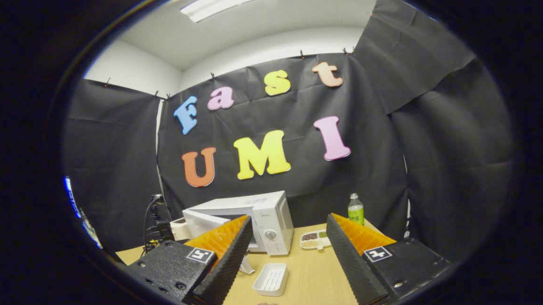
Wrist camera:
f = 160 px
Comparing how far the spot at (239, 59) and the spot at (323, 108) are from the camera, the nearer is the spot at (323, 108).
The spot at (345, 261) appears at a camera distance of 2.9 in.
From the camera's viewpoint, the farther of the spot at (309, 166) and the spot at (236, 112) is the spot at (236, 112).
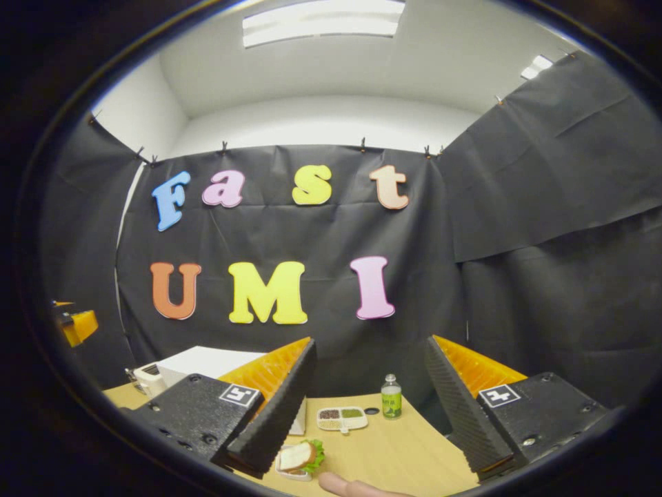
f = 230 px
Comparing how far the spot at (412, 297) and the spot at (546, 297) are from the camera, the nearer is the spot at (546, 297).
The spot at (414, 115) appears at a camera distance of 68.8 in.
From the camera's viewpoint, the farther of the spot at (191, 172) and the spot at (389, 98) is the spot at (389, 98).
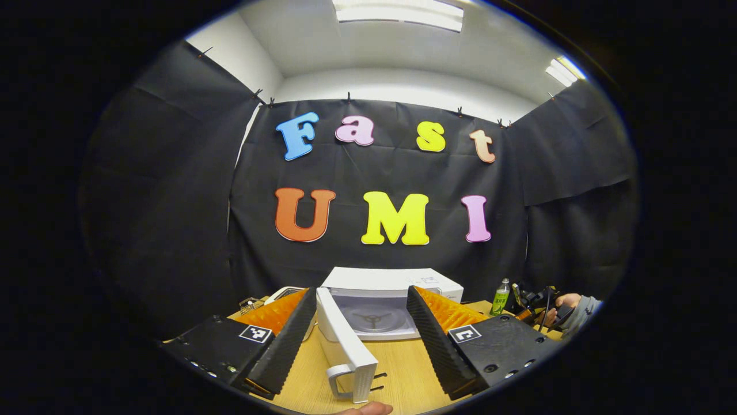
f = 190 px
Comparing how far the spot at (307, 266) and the spot at (280, 308) are from the camera, the nearer is the spot at (280, 308).
The spot at (242, 97) appears at a camera distance of 30.1 in.
